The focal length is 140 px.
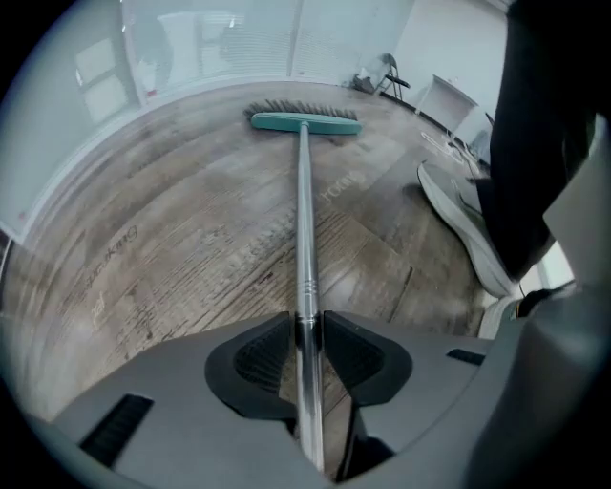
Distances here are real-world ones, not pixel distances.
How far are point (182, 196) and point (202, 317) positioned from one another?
145 millimetres

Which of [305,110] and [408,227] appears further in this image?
[305,110]

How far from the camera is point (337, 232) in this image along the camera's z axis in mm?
148

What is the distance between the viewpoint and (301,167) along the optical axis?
165 millimetres

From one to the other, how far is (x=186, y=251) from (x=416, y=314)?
0.775ft

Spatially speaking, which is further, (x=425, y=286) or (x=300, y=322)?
(x=425, y=286)

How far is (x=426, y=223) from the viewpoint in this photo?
182 millimetres

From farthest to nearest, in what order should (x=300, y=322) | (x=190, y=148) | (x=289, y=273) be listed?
(x=190, y=148) → (x=289, y=273) → (x=300, y=322)

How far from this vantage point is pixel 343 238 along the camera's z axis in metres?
0.146

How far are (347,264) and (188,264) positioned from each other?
14.8 centimetres

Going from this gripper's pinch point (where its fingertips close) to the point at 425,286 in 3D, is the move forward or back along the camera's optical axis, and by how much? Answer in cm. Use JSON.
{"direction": "forward", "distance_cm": 2.4}

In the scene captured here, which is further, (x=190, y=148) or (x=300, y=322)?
(x=190, y=148)

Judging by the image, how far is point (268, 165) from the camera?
184 millimetres

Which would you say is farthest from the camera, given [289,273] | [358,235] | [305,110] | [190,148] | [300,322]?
[305,110]

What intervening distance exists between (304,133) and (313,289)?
25.4 centimetres

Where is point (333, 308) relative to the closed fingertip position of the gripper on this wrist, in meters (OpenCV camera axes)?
(0.016, 0.000, 0.003)

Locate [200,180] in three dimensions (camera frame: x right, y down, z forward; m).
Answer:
(-0.137, -0.084, 0.156)

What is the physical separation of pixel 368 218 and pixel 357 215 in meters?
0.014

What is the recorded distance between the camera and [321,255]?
0.437ft

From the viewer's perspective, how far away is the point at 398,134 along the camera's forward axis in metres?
0.397

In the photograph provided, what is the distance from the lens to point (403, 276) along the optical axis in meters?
0.135

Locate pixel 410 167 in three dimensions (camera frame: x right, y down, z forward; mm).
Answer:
(244, -177, 265)

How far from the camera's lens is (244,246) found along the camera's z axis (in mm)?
127

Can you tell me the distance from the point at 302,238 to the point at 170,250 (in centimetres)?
13.2

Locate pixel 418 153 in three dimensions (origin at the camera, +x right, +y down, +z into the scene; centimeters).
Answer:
(35.9, -28.8, 33.9)

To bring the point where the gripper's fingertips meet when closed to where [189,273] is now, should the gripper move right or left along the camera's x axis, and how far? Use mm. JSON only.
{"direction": "left", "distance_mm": 110}

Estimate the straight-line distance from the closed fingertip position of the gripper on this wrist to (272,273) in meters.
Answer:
0.047
